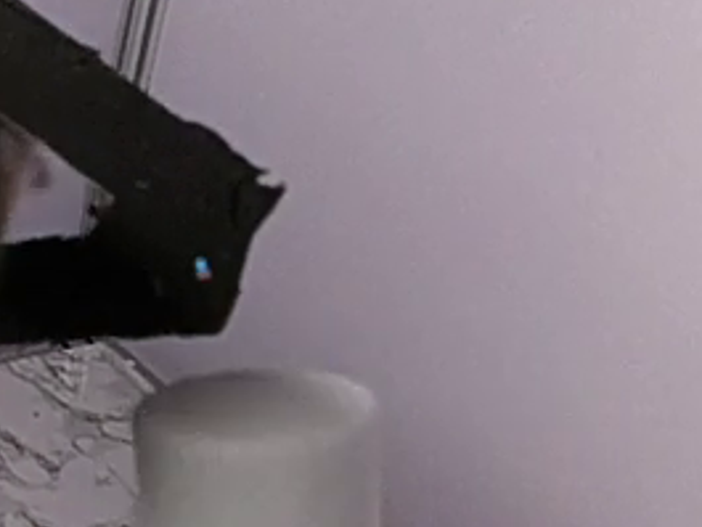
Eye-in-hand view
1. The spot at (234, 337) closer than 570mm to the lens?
No
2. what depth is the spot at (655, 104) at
Approx. 575mm
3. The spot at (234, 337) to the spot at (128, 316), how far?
Approx. 749mm
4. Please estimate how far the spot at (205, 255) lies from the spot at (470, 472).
Approx. 626mm
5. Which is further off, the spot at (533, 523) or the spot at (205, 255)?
The spot at (533, 523)
